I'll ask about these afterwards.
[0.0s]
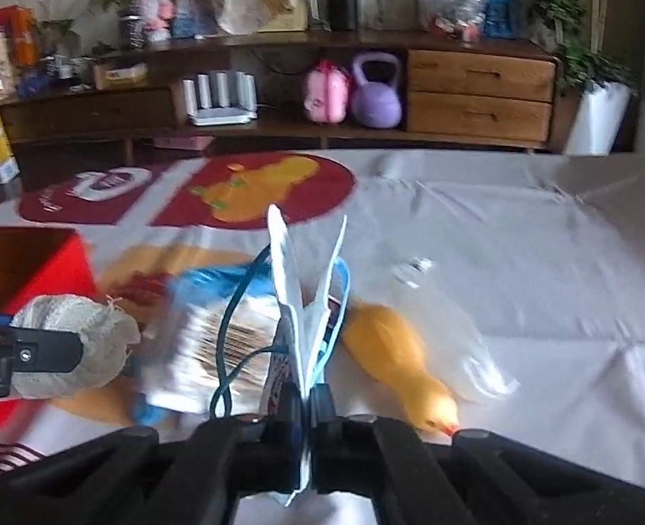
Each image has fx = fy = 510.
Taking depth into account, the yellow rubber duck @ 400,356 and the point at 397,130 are 60.8 inches apart.
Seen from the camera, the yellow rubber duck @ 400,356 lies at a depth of 12.6 inches.
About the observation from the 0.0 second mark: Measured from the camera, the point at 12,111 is 74.3 inches away.
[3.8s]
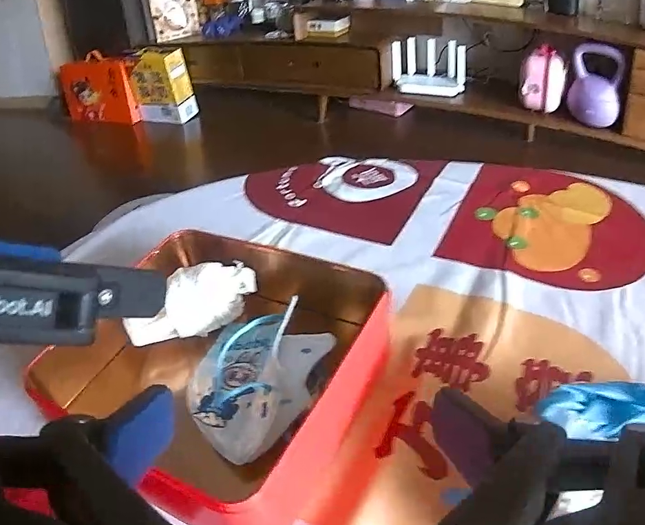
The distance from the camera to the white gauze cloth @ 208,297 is 14.2 inches.
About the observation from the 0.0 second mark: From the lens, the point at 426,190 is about 23.3 inches away.
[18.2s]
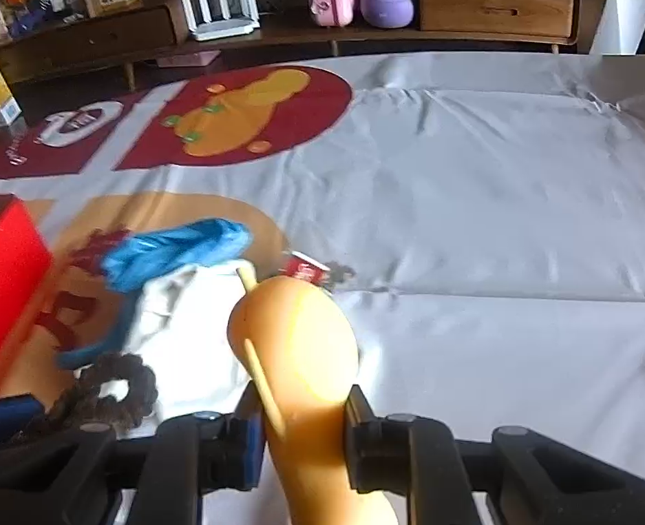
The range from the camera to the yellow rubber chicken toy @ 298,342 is 5.2 inches.
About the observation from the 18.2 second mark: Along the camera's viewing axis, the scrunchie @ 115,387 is 7.2 inches out.
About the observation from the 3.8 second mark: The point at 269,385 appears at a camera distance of 11.9 inches.
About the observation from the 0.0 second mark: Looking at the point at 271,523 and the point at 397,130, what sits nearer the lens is the point at 271,523.
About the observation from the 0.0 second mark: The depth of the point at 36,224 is 22.3 inches.
